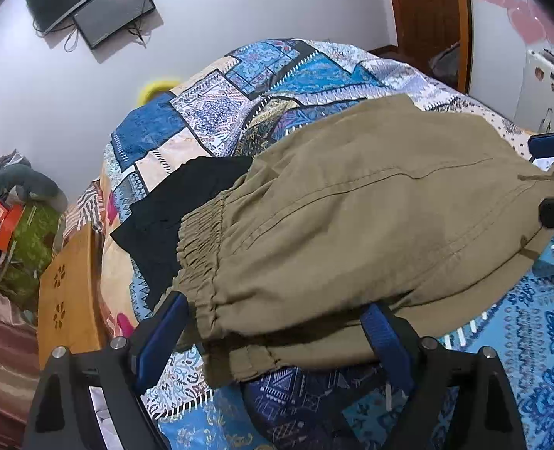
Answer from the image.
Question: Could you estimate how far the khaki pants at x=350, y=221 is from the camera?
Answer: 4.6 inches

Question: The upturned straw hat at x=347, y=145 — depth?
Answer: no upturned straw hat in this image

